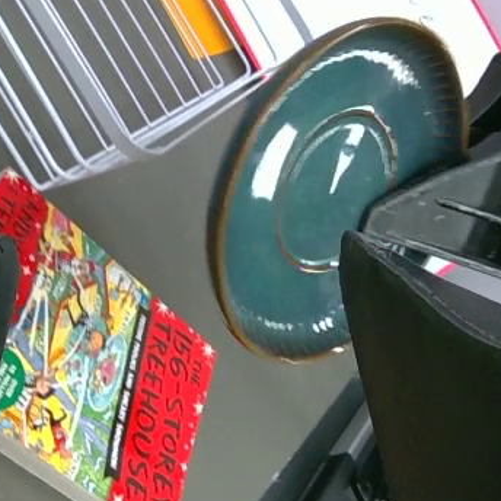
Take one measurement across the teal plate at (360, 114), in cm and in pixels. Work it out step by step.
True size ~ 13.0 cm
Edges: (233, 332), (417, 25)
Size in the image = sqrt((417 - 233)**2 + (332 - 25)**2) = 358 px
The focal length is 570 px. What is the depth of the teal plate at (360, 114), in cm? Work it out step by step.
Distance = focal length * true size / size in the image = 570 * 13.0 / 358 = 20.7 cm
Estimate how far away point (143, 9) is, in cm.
55.0
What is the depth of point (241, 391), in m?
0.435
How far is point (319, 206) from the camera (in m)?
0.230
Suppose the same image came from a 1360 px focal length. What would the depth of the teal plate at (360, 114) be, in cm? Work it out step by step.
Distance = focal length * true size / size in the image = 1360 * 13.0 / 358 = 49.4 cm
